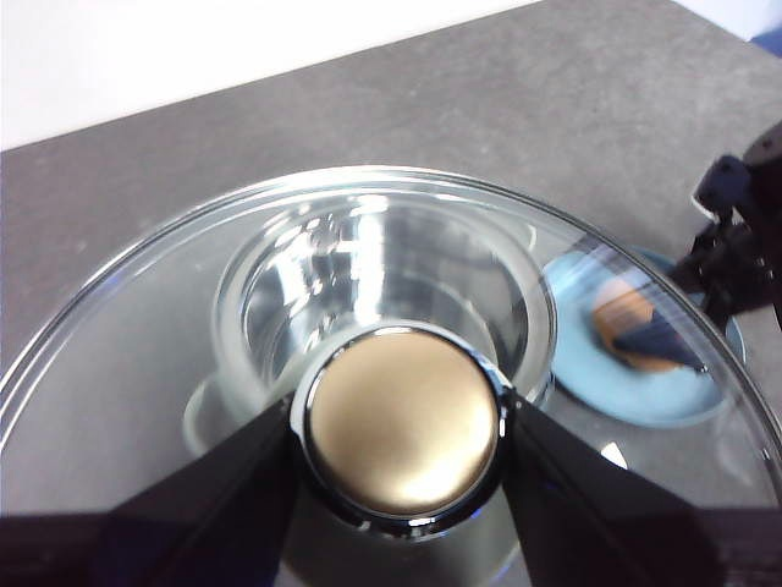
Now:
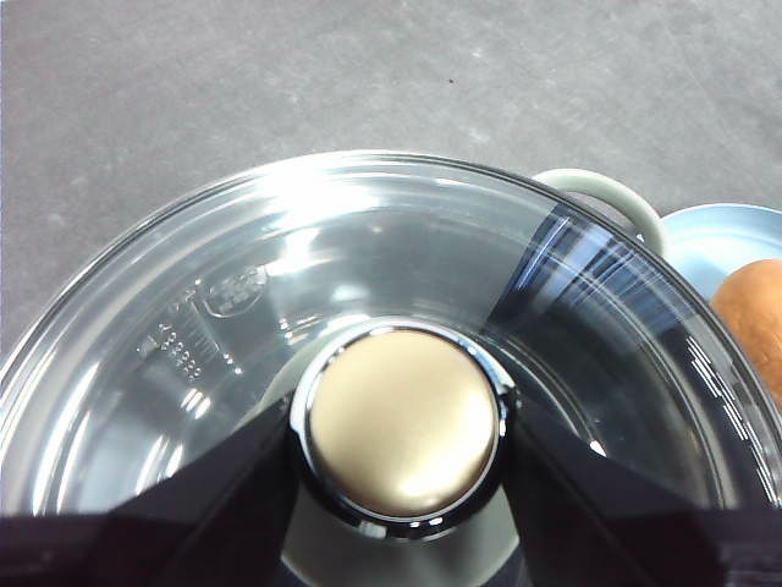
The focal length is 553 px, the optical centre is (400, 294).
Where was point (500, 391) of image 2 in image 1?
on the gripper
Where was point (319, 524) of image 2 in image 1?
moved
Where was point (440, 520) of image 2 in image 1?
moved
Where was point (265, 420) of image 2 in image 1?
on the gripper
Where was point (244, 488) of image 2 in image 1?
on the gripper
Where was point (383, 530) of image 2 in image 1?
moved
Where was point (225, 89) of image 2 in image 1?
[325, 157]
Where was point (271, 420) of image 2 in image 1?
on the gripper
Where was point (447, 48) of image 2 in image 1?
[466, 145]
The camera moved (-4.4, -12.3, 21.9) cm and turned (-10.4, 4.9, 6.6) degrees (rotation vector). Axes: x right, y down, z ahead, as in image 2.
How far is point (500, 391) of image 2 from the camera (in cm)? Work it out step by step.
Same point in image 1: it moves with the camera, so can't triangulate
Depth by eye ≈ 11.4 cm
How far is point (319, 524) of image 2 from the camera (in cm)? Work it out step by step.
Same point in image 1: it moved, so can't triangulate
Depth by eye ≈ 11.5 cm
